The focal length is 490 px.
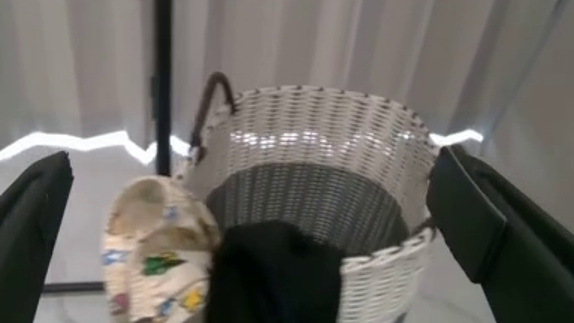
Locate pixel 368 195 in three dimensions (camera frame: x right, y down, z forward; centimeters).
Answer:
(14.2, 6.1, 89.5)

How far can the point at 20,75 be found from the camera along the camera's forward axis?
4.190 feet

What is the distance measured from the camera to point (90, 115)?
1.392 meters

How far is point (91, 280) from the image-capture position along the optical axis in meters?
0.969

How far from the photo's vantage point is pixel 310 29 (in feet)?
4.680

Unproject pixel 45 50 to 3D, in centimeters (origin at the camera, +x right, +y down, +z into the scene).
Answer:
(-66.6, -31.0, 125.7)

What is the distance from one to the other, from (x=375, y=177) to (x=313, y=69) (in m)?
0.701

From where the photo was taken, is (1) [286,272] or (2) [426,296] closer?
(1) [286,272]

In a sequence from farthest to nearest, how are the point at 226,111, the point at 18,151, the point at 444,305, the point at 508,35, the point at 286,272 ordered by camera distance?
the point at 508,35 > the point at 18,151 > the point at 444,305 > the point at 226,111 > the point at 286,272

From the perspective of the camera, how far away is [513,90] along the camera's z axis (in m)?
1.521

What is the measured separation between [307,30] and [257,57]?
160 mm

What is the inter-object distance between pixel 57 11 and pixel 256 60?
56.6 centimetres

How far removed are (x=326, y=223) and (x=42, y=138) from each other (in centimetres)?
93.1

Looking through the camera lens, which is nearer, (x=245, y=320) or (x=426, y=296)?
(x=245, y=320)

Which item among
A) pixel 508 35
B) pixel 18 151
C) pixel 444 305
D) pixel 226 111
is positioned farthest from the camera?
pixel 508 35

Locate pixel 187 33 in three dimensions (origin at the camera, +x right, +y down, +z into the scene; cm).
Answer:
(-27.6, -35.3, 131.4)

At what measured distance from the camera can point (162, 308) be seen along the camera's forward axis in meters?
0.421

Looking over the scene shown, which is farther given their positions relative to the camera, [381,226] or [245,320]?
[381,226]

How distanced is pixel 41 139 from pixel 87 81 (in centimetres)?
23.4

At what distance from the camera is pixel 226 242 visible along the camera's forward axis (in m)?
0.424

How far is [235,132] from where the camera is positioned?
2.429 ft

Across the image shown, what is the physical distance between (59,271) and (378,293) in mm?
733

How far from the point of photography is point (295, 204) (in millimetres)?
911
